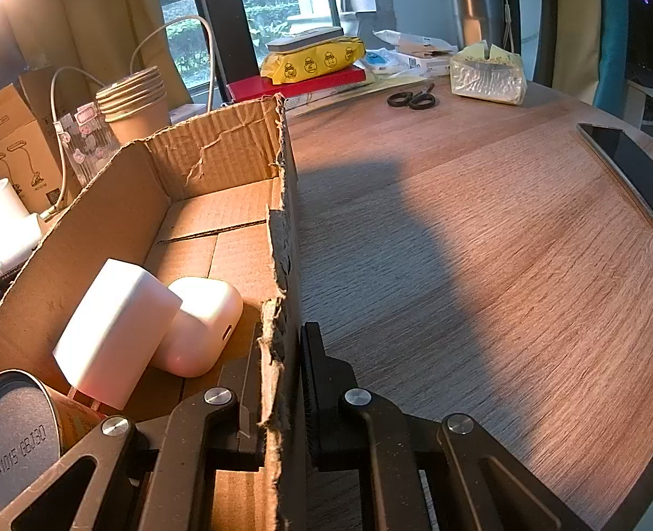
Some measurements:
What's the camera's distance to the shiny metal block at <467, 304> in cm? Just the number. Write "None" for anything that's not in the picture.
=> None
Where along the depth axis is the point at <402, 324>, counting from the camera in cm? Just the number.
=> 15.5
